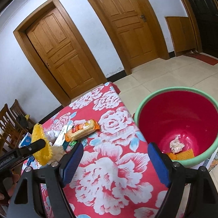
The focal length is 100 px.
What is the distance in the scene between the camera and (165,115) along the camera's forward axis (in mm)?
338

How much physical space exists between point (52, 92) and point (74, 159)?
1941mm

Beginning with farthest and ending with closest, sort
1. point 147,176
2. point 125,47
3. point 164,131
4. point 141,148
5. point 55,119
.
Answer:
point 125,47
point 55,119
point 164,131
point 141,148
point 147,176

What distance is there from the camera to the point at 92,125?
0.832 feet

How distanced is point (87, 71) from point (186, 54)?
2.08 metres

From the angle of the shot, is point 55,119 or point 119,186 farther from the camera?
point 55,119

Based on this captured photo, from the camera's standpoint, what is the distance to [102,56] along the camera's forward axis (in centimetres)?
150.9

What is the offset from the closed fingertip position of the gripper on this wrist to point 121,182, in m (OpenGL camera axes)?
(0.011, -0.075, -0.014)

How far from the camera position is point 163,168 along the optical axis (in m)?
0.07

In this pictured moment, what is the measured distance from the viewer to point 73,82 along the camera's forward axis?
1936mm

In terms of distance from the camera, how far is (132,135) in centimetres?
20.0

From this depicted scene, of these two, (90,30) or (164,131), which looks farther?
(90,30)

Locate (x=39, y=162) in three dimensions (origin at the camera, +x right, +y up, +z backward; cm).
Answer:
(-14.6, -10.5, -15.5)

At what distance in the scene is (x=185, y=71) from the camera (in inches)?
44.96

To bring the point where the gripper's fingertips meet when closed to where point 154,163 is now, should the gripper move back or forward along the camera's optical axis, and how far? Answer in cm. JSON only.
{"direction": "back", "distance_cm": 4.0}

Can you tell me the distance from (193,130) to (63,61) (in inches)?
80.53

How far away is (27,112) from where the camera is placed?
1.78m

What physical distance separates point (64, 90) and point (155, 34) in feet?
7.01

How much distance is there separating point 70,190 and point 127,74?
1817 millimetres

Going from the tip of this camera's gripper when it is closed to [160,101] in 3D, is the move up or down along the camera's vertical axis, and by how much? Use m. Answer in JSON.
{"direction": "up", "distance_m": 0.073}

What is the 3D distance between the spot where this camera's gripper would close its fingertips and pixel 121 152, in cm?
7.1

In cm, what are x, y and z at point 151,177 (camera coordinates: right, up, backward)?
(6.4, -10.5, -12.3)

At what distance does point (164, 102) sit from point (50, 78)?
6.533 feet

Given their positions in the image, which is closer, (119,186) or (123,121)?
(119,186)

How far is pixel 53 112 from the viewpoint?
1.94 m

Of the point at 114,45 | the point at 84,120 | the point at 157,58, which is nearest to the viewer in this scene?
the point at 84,120

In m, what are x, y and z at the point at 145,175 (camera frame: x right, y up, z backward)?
(0.057, -0.103, -0.131)
